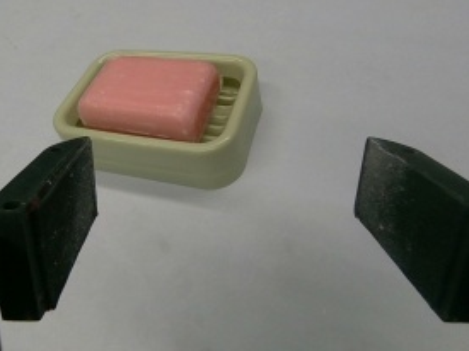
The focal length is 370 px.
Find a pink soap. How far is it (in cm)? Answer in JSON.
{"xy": [149, 96], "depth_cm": 21.5}
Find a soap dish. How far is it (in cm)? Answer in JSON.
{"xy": [202, 164], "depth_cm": 20.4}
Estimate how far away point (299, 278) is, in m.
0.18
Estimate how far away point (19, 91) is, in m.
0.32
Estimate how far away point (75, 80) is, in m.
0.32
